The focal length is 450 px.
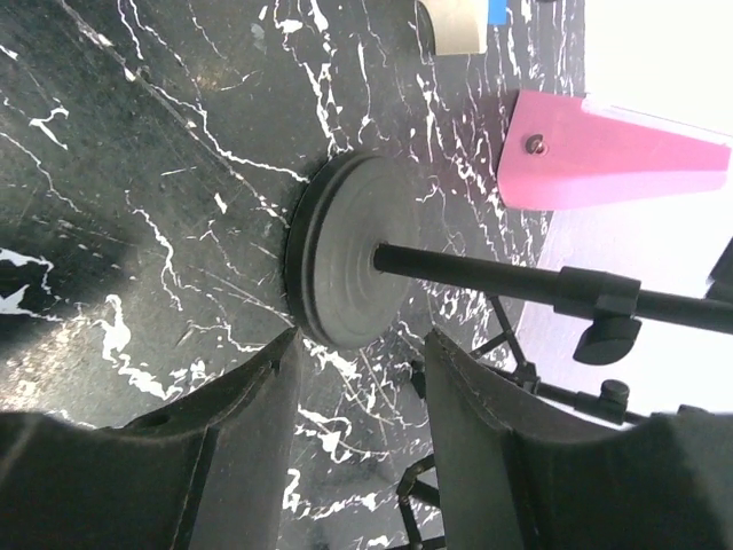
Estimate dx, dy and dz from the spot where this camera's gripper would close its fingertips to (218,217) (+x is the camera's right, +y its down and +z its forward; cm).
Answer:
(-5.8, -4.5, 3.1)

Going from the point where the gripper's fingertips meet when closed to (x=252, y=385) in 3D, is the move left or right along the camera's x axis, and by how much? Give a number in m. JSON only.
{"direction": "left", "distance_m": 0.023}

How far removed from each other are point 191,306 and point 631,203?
0.775 meters

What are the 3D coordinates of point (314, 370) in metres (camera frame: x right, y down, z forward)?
(-0.030, 0.053, 0.260)

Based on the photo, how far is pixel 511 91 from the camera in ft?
1.493

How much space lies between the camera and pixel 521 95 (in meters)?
0.471

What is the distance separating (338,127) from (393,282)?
0.325 ft

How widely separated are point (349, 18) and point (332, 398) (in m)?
0.214

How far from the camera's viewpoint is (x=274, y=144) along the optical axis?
0.197 meters

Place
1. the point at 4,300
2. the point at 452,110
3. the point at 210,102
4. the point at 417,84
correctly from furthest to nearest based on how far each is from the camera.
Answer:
the point at 452,110
the point at 417,84
the point at 210,102
the point at 4,300

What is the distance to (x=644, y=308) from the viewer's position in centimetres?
18.4

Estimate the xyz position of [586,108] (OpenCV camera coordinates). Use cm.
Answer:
(21.9, -17.0, 44.3)

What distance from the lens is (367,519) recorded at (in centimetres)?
36.9

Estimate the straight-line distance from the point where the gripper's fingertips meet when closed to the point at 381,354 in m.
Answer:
0.185

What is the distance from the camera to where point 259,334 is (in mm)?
214

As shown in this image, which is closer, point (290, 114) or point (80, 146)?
point (80, 146)

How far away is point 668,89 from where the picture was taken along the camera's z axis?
791 millimetres

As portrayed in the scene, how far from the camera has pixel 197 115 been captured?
0.163m

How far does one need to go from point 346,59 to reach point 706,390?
0.659 metres

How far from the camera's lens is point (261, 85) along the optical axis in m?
0.185

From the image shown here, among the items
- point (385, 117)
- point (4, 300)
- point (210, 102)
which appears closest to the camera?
point (4, 300)

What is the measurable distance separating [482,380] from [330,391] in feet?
0.638

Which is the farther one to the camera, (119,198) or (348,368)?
(348,368)

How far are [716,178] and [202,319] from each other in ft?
1.485

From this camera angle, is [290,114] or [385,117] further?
[385,117]

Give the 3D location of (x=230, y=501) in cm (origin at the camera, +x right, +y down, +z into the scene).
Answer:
(-2.2, 3.6, 7.3)

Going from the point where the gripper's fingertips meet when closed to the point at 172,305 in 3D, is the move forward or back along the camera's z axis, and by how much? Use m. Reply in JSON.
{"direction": "forward", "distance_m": 0.021}
